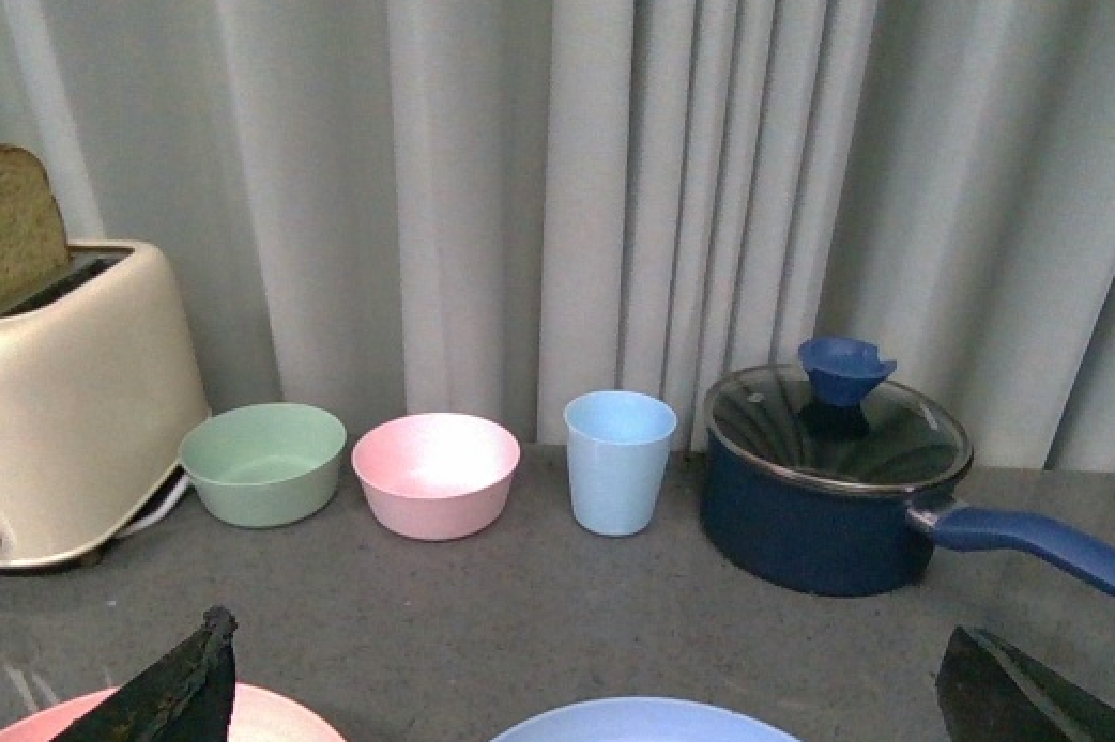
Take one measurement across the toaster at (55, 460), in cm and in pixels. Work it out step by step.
True span ≈ 15.8 cm
Opposite edges: (6, 312), (88, 557)
Apparent span = √((88 − 6)² + (557 − 312)²) = 258 px
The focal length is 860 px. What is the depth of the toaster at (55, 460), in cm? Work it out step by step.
Distance = focal length × true span ÷ apparent span = 860 × 15.8 ÷ 258 = 52.7 cm
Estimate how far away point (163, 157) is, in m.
0.632
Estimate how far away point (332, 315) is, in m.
0.668
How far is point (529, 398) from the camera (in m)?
0.707
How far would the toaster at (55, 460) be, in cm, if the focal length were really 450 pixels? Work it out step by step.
Distance = focal length × true span ÷ apparent span = 450 × 15.8 ÷ 258 = 27.6 cm
